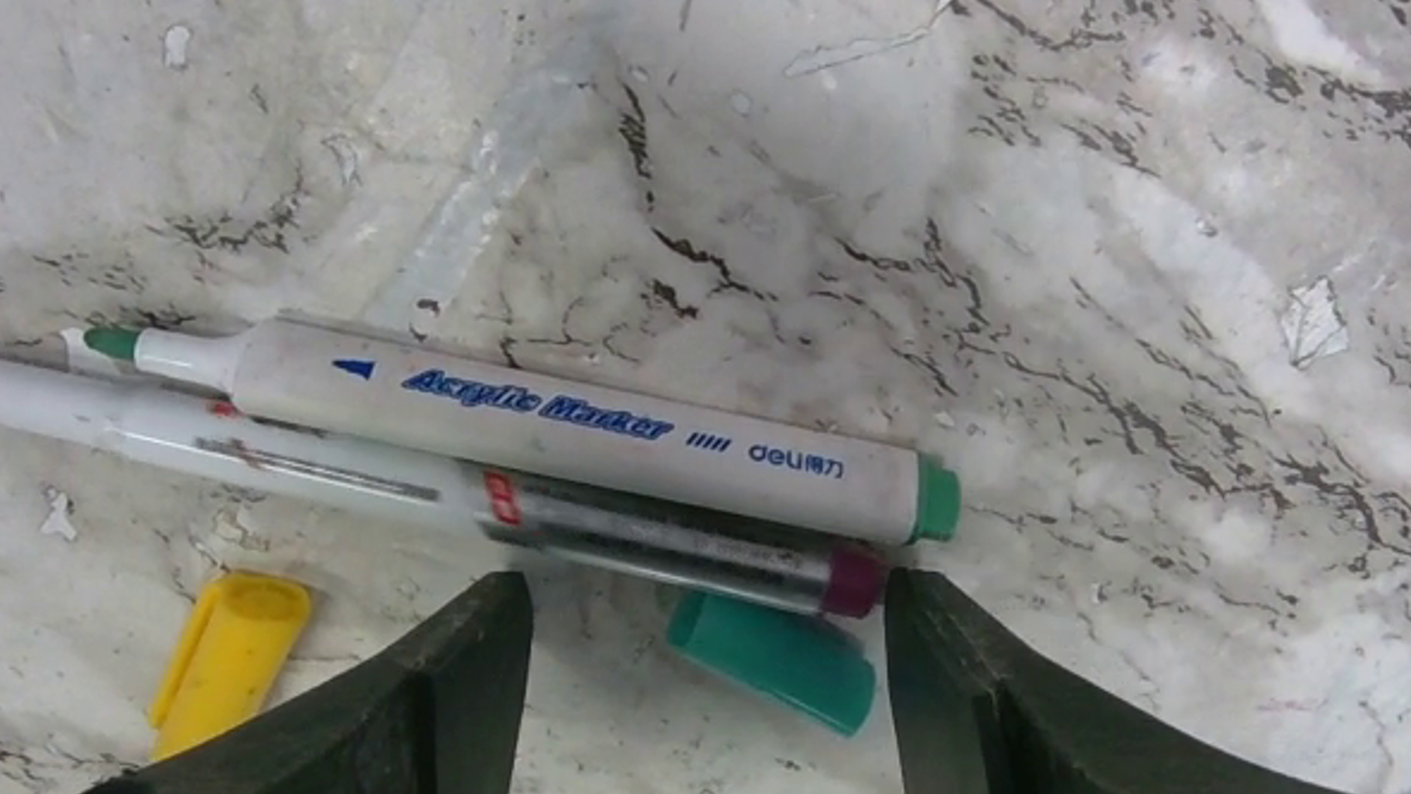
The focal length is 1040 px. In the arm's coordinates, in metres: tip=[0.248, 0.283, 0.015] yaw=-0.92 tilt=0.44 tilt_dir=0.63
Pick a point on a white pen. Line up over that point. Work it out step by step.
White pen: at (783, 567)
Spot straight below the gripper: (711, 589)
Offset right in the image ≈ 0.010 m
Offset up in the image ≈ 0.007 m
Image right, in the arm's axes = (cos(yaw), sin(yaw)) = (cos(-0.92), sin(-0.92)) = (0.606, -0.796)
Image up, in the arm's axes = (-sin(yaw), cos(yaw)) = (0.796, 0.606)
Move = offset right × image right + offset up × image up = 0.010 × (0.606, -0.796) + 0.007 × (0.796, 0.606) = (0.012, -0.004) m
Goal = tip + move = (0.248, 0.283) + (0.012, -0.004) = (0.260, 0.279) m
Distance to move = √(0.012² + (-0.004)²) = 0.013 m
Lined up to begin with (within 0.02 m)? 0.013 < 0.02, so yes
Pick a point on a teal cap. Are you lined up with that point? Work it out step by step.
Teal cap: at (768, 646)
Spot straight below the gripper: (711, 589)
Offset right in the image ≈ 0.008 m
Offset up in the image ≈ -0.006 m
Image right, in the arm's axes = (cos(yaw), sin(yaw)) = (cos(-0.92), sin(-0.92)) = (0.606, -0.796)
Image up, in the arm's axes = (-sin(yaw), cos(yaw)) = (0.796, 0.606)
Move = offset right × image right + offset up × image up = 0.008 × (0.606, -0.796) + (-0.006) × (0.796, 0.606) = (0.000, -0.010) m
Goal = tip + move = (0.248, 0.283) + (0.000, -0.010) = (0.248, 0.273) m
Distance to move = √(0.000² + (-0.010)²) = 0.010 m
Lined up (within 0.02 m)? 0.010 < 0.02, so yes
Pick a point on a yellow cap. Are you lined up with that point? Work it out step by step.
Yellow cap: at (247, 620)
Spot straight below the gripper: (711, 589)
Offset right in the image ≈ -0.063 m
Offset up in the image ≈ -0.001 m
Image right, in the arm's axes = (cos(yaw), sin(yaw)) = (cos(-0.92), sin(-0.92)) = (0.606, -0.796)
Image up, in the arm's axes = (-sin(yaw), cos(yaw)) = (0.796, 0.606)
Move = offset right × image right + offset up × image up = -0.063 × (0.606, -0.796) + (-0.001) × (0.796, 0.606) = (-0.039, 0.050) m
Goal = tip + move = (0.248, 0.283) + (-0.039, 0.050) = (0.209, 0.333) m
Distance to move = √((-0.039)² + 0.050²) = 0.063 m
Lined up (within 0.02 m)? 0.063 ≥ 0.02, so no
